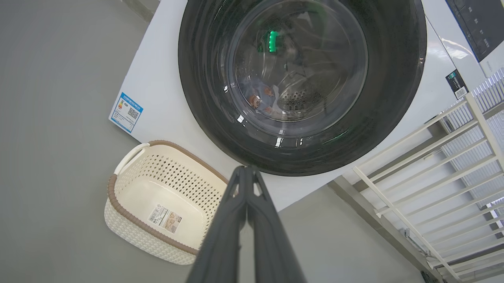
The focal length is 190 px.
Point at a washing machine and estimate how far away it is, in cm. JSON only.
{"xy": [312, 95], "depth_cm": 47.8}
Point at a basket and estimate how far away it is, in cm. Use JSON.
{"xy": [167, 188], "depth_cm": 55.4}
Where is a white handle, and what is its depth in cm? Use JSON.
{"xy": [142, 146], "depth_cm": 42.7}
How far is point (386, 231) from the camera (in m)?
1.45
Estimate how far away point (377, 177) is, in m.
1.47
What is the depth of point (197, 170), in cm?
53.8
